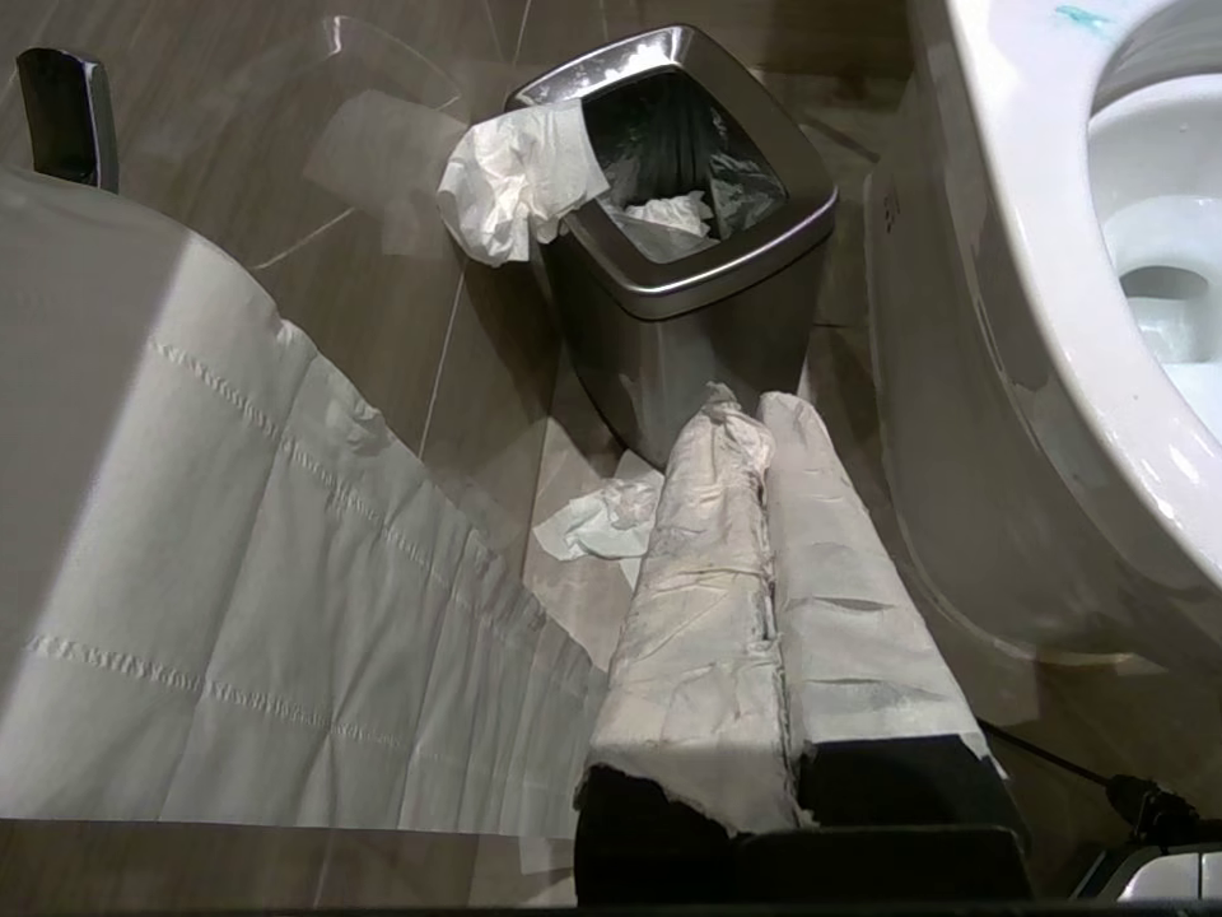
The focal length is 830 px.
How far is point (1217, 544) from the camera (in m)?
0.322
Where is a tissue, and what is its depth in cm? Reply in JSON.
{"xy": [525, 176], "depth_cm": 55.2}
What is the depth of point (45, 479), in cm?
12.9
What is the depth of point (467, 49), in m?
0.542
